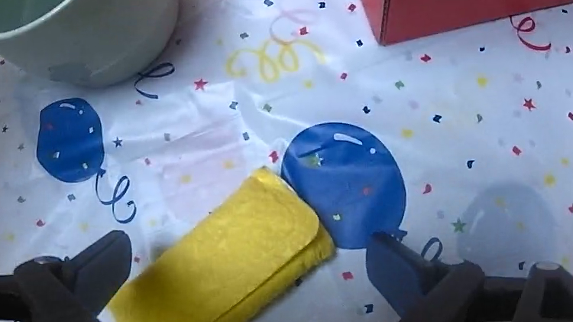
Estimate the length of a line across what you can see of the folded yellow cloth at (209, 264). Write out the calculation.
Actual size ≈ 4.0 cm
Opposite edges: (184, 236), (255, 317)
Size in the image = sqrt((255 - 184)^2 + (317 - 236)^2) = 108 px
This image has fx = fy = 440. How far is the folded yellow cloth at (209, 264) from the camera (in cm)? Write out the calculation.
Distance from the camera = focal length * actual size / size in the image = 440 * 4.0 / 108 = 16.3 cm
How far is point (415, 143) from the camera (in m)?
0.168
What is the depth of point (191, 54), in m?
0.199
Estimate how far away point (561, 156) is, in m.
0.153
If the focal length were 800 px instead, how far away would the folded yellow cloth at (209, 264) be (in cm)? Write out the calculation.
Distance from the camera = focal length * actual size / size in the image = 800 * 4.0 / 108 = 29.6 cm
